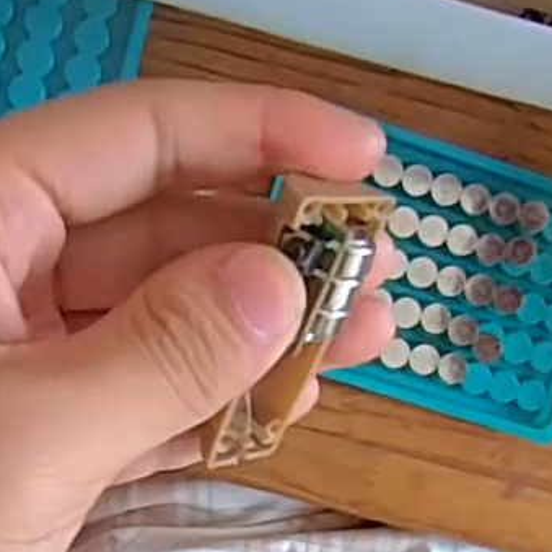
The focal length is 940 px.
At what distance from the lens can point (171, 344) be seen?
0.411 feet

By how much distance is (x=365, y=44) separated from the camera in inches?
8.96

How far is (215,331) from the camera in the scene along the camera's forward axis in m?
0.13

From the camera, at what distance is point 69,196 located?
0.426ft

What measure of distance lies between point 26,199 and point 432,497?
0.27 m

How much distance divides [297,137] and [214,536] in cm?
26.8

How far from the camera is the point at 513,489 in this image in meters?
0.36

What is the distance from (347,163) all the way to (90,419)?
0.177 feet

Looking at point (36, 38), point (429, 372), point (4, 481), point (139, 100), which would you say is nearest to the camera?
point (4, 481)

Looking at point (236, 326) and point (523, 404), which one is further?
point (523, 404)

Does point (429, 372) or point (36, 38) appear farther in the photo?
point (429, 372)

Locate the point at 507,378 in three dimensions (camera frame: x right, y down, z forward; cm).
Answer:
(8.7, 3.9, 35.7)

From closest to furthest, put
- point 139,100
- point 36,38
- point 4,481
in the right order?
point 4,481, point 139,100, point 36,38

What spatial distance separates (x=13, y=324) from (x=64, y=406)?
0.058 feet

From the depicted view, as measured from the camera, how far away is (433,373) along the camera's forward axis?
0.35 m

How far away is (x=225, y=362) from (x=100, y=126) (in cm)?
3.7

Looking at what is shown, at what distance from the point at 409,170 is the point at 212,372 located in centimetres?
22.6

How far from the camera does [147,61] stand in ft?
1.11

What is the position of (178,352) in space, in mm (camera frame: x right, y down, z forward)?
(-13, 10, 126)

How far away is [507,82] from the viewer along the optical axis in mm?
233

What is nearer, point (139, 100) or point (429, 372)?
point (139, 100)

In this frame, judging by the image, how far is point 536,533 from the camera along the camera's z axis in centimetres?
36.5

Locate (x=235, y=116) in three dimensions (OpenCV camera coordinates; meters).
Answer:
(-0.006, -0.023, 0.135)
